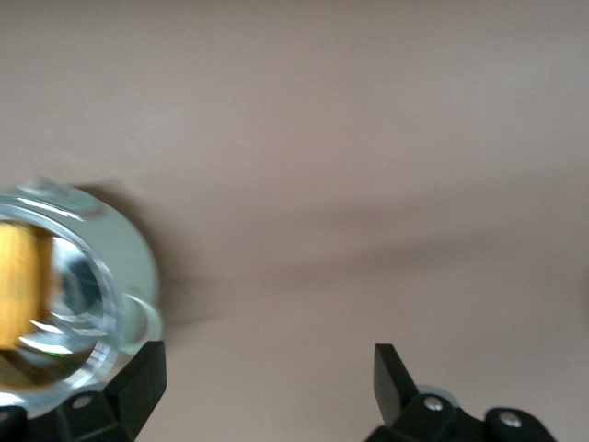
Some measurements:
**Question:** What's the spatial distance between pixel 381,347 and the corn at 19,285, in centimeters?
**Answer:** 46.5 centimeters.

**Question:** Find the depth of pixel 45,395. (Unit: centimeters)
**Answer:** 40.1 centimeters.

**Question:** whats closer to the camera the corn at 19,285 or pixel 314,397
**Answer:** The corn at 19,285.

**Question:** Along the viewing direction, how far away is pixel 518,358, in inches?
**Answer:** 22.5 inches.

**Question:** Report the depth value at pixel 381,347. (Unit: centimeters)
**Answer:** 14.4 centimeters.

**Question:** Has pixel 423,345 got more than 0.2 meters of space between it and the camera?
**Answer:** Yep.

